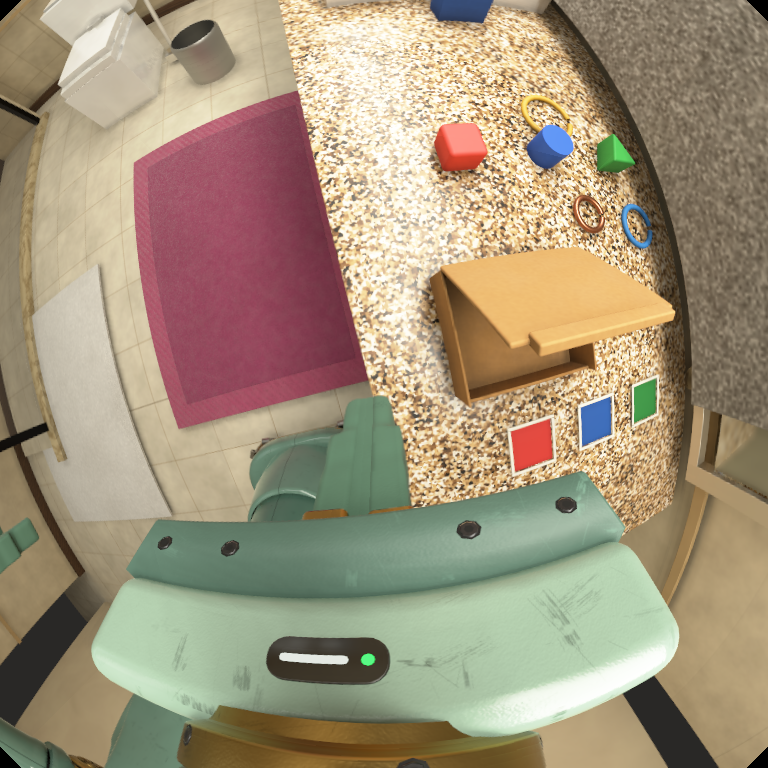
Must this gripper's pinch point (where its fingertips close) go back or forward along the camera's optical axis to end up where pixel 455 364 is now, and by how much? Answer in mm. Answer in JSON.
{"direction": "forward", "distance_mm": 199}

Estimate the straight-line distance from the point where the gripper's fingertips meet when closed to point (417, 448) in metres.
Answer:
0.267

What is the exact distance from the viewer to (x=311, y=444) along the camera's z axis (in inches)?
41.82

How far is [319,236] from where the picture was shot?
45.28 inches

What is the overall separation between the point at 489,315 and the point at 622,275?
0.170m

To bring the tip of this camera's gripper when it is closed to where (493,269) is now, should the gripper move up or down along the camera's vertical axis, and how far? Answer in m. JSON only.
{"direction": "up", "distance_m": 0.125}

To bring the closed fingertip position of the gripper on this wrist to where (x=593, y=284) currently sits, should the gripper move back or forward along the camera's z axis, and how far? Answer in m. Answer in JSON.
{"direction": "forward", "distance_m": 0.081}

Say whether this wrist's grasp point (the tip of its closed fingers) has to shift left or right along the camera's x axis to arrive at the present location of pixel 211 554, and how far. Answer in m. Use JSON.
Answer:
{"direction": "left", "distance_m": 0.032}

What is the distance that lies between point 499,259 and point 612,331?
152mm

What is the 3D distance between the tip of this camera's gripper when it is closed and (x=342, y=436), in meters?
0.036

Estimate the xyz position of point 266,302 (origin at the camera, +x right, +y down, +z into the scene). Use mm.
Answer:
(-470, -326, 1186)

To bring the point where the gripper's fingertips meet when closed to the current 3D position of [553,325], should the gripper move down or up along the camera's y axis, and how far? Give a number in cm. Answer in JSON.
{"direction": "up", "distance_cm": 5.6}

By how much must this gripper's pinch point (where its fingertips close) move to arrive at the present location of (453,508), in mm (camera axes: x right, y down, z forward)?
(20, 10, -91)

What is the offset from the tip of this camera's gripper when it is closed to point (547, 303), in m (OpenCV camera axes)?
(0.133, -0.078, 0.068)

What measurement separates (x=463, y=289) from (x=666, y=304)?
0.624ft

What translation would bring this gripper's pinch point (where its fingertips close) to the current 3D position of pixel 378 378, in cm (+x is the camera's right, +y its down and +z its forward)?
(-0.1, -2.2, 23.4)

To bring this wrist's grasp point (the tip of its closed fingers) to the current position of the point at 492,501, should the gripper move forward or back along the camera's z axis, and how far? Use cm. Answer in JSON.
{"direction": "back", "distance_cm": 9.2}

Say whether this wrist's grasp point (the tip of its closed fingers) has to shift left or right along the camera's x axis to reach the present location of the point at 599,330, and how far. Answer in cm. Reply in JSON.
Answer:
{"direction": "right", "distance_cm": 15.2}

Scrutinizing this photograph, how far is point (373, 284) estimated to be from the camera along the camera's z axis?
36.5cm

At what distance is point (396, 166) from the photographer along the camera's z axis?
0.337 meters
